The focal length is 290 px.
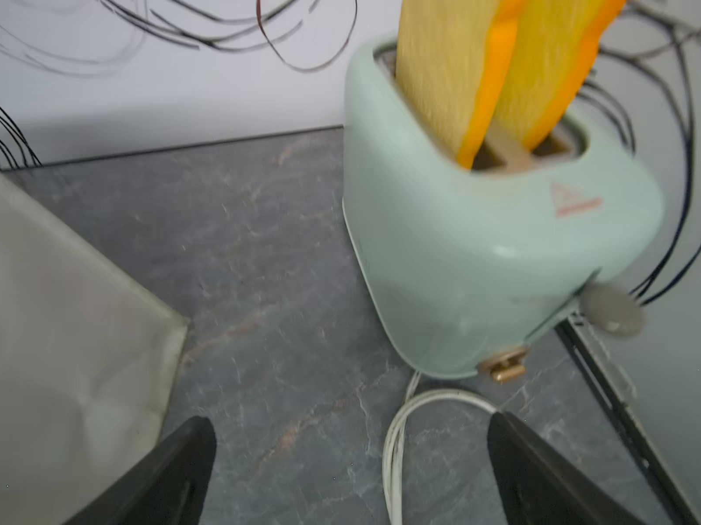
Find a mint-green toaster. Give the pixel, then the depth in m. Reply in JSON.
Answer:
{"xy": [484, 250], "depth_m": 0.133}

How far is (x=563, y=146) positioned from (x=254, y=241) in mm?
283

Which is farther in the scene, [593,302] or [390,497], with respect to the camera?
[390,497]

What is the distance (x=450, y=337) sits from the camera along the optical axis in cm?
18.7

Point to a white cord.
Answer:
(394, 432)

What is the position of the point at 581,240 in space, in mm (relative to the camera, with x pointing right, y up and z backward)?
(100, 9, -127)

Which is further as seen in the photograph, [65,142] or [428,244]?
[65,142]

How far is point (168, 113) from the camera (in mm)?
415

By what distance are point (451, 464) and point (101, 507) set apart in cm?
22.2

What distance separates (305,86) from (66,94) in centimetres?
30.5

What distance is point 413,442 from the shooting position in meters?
0.225

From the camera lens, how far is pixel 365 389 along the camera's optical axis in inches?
9.75

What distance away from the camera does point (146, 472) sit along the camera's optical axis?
0.229ft

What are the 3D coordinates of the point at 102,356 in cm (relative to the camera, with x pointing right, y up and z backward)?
(-15.9, -5.6, -18.8)

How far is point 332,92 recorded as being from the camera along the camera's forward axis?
1.435 feet

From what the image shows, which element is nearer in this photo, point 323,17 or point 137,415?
point 137,415

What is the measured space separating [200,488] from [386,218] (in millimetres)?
156

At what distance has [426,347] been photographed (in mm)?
210

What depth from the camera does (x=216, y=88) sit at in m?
0.404
